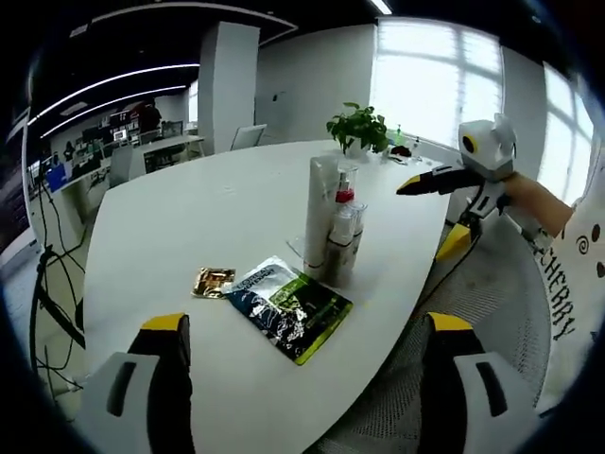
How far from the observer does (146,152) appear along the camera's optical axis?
1.563 meters

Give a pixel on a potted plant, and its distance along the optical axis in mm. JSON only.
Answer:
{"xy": [357, 125], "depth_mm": 971}

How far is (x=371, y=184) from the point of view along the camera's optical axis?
71.3 cm

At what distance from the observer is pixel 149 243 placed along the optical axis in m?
0.337

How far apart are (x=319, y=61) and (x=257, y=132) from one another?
2.071 metres

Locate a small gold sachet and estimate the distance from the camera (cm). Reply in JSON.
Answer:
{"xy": [215, 281], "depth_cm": 28.3}

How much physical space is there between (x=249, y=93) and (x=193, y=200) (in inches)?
110.19

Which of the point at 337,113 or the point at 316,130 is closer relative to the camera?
the point at 337,113

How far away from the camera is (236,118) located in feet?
8.348

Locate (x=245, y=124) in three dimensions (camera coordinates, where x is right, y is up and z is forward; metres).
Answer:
(-0.955, 1.579, 2.707)

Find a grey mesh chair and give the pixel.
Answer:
[482,303]

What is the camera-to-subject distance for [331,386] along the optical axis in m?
0.165

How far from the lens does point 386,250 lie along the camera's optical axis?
14.91 inches

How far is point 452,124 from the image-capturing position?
1663 millimetres

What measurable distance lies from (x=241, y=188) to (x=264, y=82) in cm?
351.3

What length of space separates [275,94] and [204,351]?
3726 millimetres

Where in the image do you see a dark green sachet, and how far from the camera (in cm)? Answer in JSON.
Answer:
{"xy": [287, 308], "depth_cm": 25.1}

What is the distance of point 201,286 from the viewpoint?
10.63 inches

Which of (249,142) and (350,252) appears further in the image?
(249,142)

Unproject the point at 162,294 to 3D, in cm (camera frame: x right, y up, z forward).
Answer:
(-22.8, -10.7, 24.0)

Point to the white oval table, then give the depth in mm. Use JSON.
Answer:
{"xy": [189, 218], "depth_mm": 437}

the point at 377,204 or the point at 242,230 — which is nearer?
the point at 242,230

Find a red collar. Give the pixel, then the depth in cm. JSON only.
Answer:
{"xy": [344, 196], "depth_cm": 26.9}
